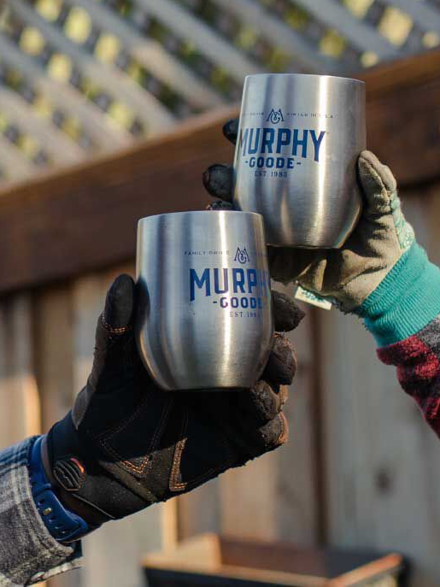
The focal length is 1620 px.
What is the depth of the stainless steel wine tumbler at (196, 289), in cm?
96.4
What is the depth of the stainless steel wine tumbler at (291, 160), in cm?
100.3
